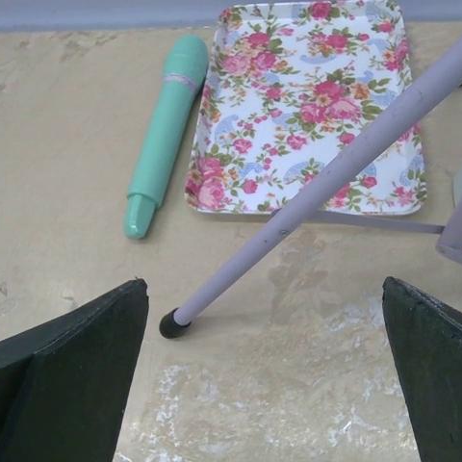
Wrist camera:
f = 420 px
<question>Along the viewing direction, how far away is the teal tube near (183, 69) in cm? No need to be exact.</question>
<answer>~42 centimeters</answer>
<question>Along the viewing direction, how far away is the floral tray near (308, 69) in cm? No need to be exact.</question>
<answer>~46 centimeters</answer>
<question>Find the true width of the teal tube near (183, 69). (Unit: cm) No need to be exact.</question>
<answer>~3 centimeters</answer>
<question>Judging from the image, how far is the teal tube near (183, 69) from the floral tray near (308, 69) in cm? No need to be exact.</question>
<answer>~14 centimeters</answer>
